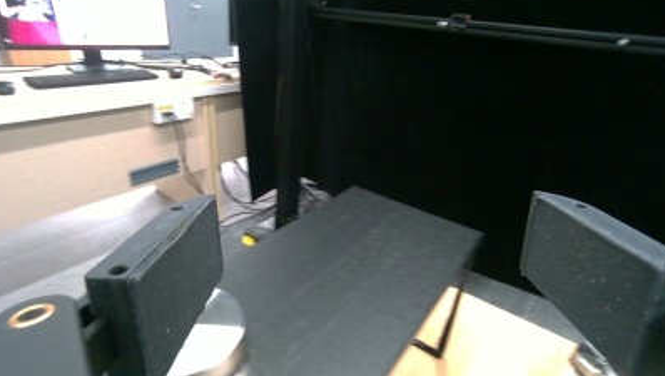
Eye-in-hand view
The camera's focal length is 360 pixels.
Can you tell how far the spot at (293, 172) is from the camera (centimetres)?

176 centimeters.

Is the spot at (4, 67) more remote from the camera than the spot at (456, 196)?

Yes.

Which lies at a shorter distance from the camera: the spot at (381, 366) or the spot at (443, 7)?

The spot at (381, 366).

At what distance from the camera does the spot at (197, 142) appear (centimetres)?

179 centimeters.

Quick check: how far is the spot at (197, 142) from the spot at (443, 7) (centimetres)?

125 centimeters.

